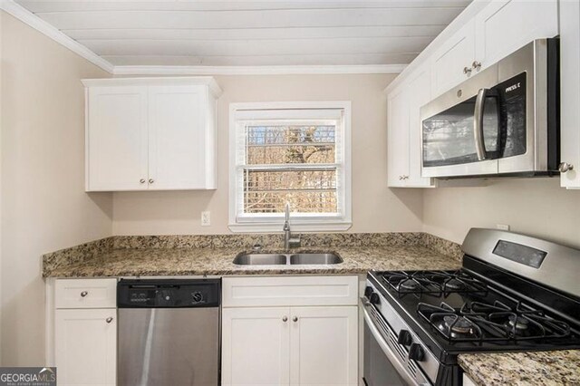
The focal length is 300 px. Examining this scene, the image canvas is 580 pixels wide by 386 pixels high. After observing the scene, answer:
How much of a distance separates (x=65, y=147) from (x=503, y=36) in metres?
2.39

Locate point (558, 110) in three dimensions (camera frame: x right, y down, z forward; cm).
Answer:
(81, -25, 89)

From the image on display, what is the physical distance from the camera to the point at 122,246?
234 centimetres

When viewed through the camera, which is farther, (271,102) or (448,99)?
(271,102)

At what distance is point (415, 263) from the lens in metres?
1.86

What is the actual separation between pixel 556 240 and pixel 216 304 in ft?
5.53

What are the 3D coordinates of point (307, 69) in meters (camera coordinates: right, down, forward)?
(0.14, -0.98, 2.33)

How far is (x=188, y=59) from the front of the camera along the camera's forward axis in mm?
2189

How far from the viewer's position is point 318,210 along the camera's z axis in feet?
8.04

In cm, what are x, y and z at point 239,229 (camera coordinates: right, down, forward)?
(-40, 29, 237)

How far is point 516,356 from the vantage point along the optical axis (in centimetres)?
86

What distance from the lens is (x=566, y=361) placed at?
2.72 feet

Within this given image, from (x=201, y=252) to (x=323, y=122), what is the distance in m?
1.41

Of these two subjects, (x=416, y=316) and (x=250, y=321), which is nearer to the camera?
(x=416, y=316)

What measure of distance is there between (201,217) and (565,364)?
2160mm

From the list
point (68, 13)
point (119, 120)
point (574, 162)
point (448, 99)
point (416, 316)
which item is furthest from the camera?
point (119, 120)

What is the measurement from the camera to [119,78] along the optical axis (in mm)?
2166

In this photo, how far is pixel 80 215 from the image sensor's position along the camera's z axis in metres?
2.03

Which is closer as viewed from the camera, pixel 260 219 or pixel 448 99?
pixel 448 99

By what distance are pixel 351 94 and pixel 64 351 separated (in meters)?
2.57

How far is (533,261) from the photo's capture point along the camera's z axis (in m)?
1.22

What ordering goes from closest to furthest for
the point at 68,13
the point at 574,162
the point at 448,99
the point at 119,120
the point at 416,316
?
the point at 574,162 < the point at 416,316 < the point at 448,99 < the point at 68,13 < the point at 119,120

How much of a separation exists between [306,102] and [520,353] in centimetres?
198
